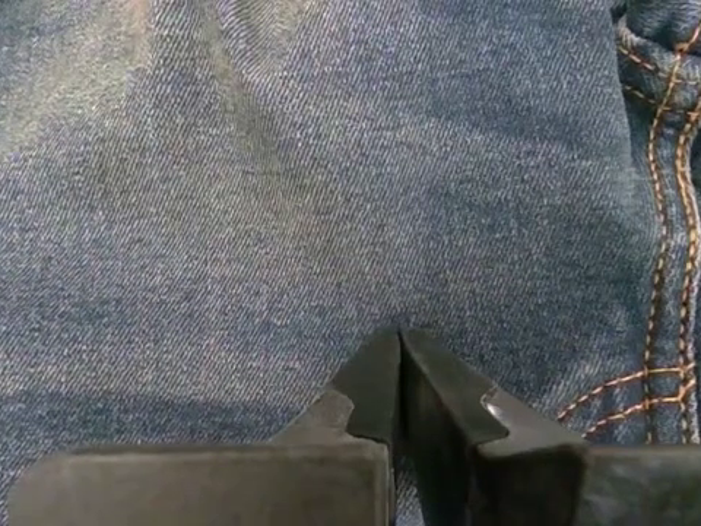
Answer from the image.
Prompt: Estimate the true distance between the spot at pixel (323, 235) and the spot at pixel (412, 313). Tell me briefly.
Response: Roughly 1.1 inches.

Prompt: Less than 8 inches between the lens and the spot at pixel (525, 114)?
Response: yes

Prompt: What's the distance from my viewpoint to the spot at pixel (492, 297)? Tell me briefly.
Response: Looks like 4.3 inches.

Prompt: what is distance of the spot at pixel (219, 140) to the camera
Answer in a sentence.
Response: The spot at pixel (219, 140) sits about 4.6 inches away.

Prompt: Depth reading at the spot at pixel (323, 235)? Answer in a sentence.
Response: The camera is 4.4 inches from the spot at pixel (323, 235).

Prompt: Compute the depth of the spot at pixel (412, 313) in camera coordinates. Answer in a sentence.
Response: It's about 4.3 inches away.

Prompt: What depth would a depth sensor at the camera report for the spot at pixel (310, 35)? Answer in a sentence.
Response: The depth is 4.7 inches.

Prompt: please estimate depth for the spot at pixel (535, 75)
Answer in a sentence.
Response: Its depth is about 4.6 inches.

